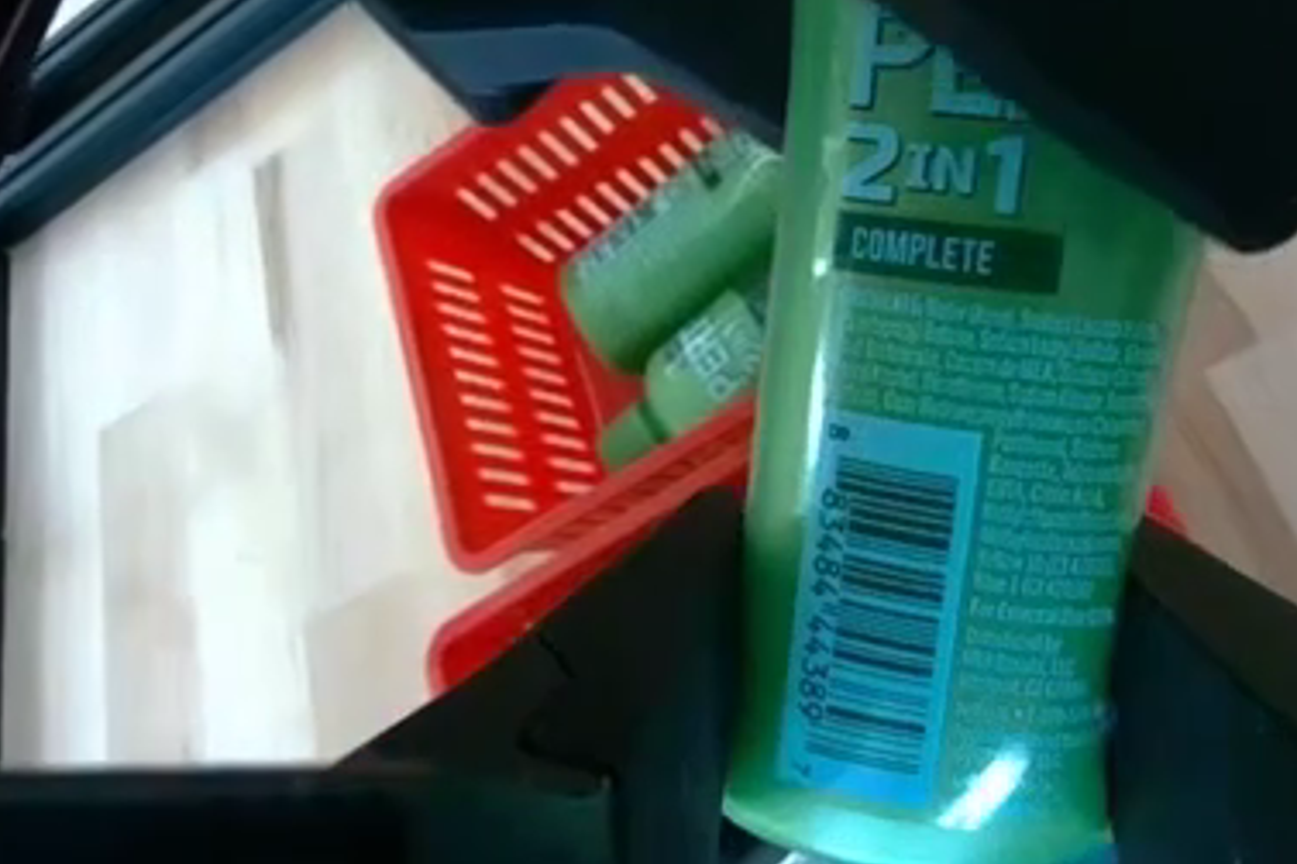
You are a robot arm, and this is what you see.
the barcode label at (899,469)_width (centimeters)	1.2
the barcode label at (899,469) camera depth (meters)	0.082
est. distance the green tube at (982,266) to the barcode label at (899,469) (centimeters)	1.6
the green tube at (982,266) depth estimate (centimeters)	8.0
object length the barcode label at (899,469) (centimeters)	2.9
